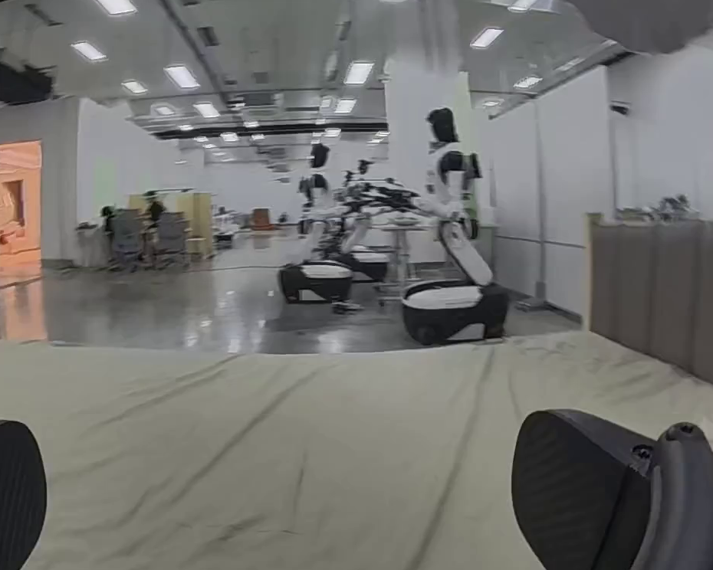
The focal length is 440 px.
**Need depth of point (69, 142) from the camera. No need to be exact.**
6.2 meters, roughly.

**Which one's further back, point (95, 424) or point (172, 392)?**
Point (172, 392) is the farther one.

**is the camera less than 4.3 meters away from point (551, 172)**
yes

